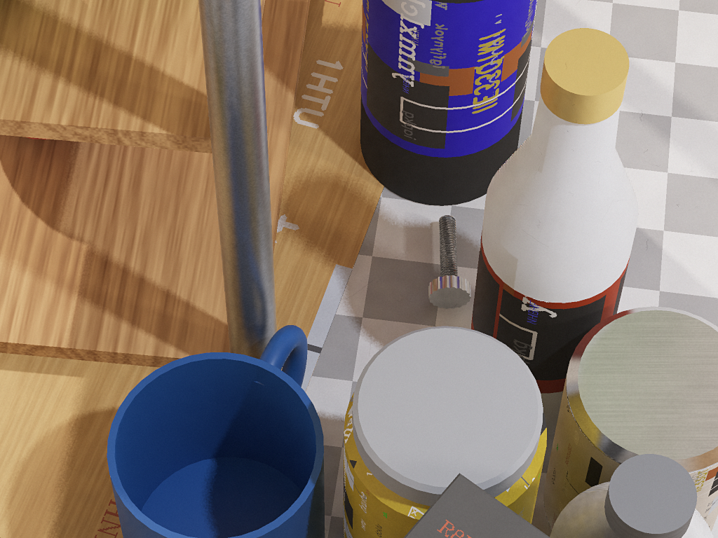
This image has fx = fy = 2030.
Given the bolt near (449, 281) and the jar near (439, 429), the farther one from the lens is the bolt.
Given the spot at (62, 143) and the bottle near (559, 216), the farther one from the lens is the spot at (62, 143).
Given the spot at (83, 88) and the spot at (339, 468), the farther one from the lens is the spot at (339, 468).
